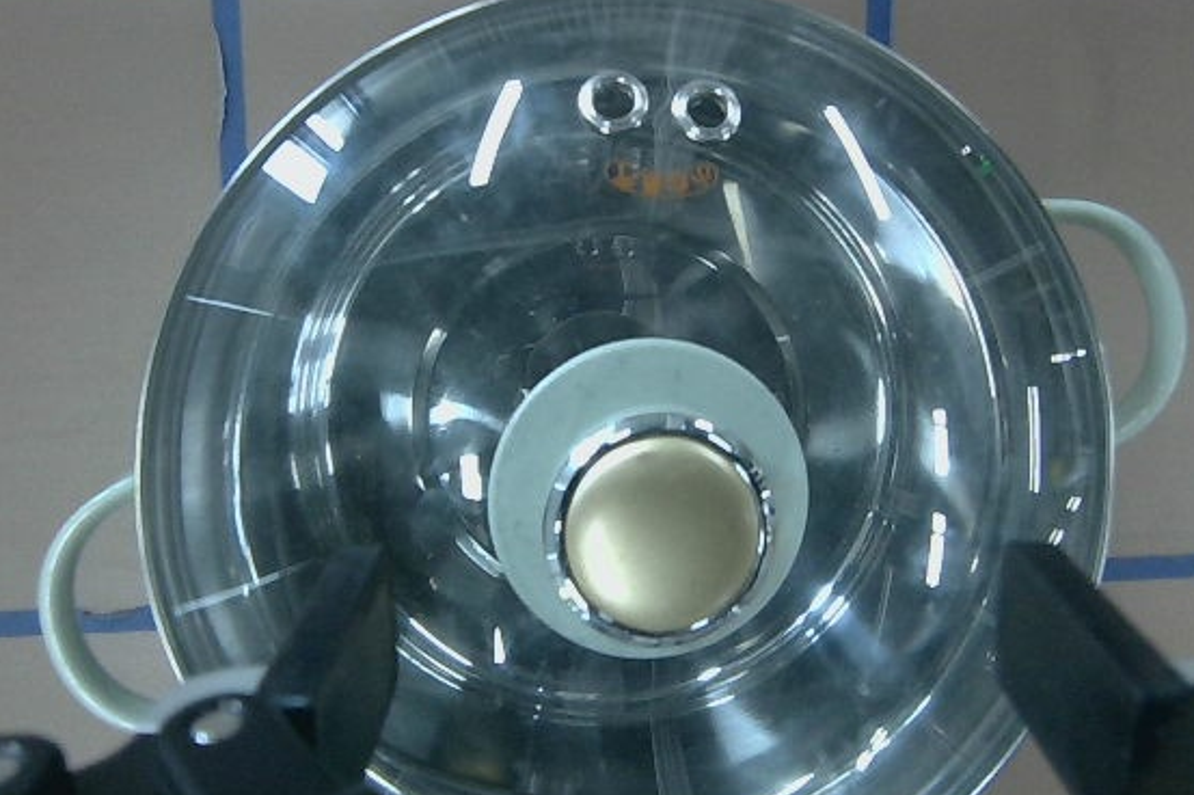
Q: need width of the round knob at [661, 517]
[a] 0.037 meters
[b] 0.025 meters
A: a
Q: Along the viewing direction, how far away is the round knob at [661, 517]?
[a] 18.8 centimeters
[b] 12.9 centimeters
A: a
